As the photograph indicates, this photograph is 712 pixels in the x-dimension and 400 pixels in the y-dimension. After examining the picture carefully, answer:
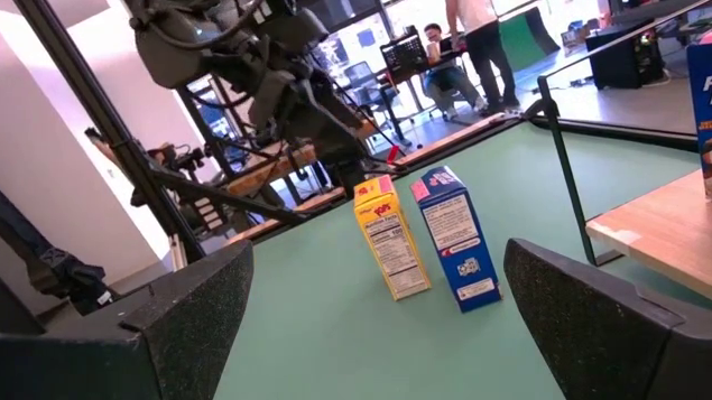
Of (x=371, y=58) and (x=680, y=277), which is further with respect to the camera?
(x=371, y=58)

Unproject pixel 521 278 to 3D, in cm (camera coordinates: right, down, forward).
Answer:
(4.5, 2.1, 9.9)

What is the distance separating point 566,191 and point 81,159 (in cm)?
392.1

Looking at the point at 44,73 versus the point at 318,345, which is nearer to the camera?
the point at 318,345

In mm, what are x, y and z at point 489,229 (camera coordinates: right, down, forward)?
(170, 37, 467)

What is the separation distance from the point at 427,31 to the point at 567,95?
1.479 m

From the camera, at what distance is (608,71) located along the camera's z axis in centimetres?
311.6

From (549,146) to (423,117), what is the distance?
112.92 inches

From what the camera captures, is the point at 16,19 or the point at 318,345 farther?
the point at 16,19

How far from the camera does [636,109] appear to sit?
253.4 centimetres

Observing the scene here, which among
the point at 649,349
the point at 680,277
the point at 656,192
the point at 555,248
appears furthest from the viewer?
the point at 555,248

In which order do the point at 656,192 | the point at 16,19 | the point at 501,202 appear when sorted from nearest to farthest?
the point at 656,192, the point at 501,202, the point at 16,19

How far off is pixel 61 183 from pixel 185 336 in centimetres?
413.8

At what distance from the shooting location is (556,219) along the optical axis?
0.428 metres

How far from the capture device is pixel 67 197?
329.0cm

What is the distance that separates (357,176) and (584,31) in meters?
3.657

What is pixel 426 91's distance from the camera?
3.281 m

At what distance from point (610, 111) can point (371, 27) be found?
6.581 ft

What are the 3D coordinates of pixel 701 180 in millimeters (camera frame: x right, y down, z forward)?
(295, -16, 311)

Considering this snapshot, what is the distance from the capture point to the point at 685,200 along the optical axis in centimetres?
29.8

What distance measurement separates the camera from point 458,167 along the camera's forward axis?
698mm

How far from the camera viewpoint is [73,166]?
3.240 m

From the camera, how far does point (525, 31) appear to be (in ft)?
10.815
